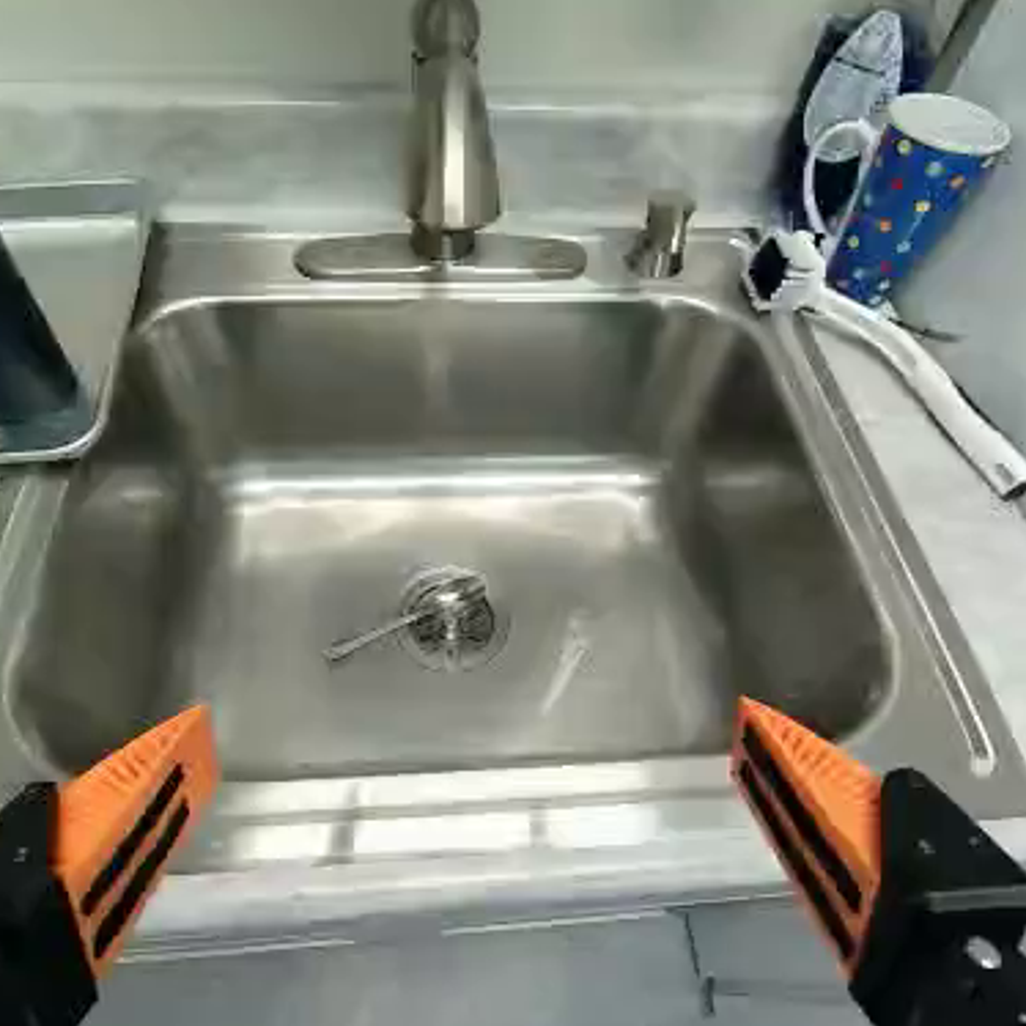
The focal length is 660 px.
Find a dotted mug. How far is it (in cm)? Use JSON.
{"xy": [925, 163], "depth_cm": 47.1}
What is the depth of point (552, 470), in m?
0.722
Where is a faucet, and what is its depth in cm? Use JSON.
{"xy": [451, 190], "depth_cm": 33.0}
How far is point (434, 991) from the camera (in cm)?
102.5
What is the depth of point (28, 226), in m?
0.589
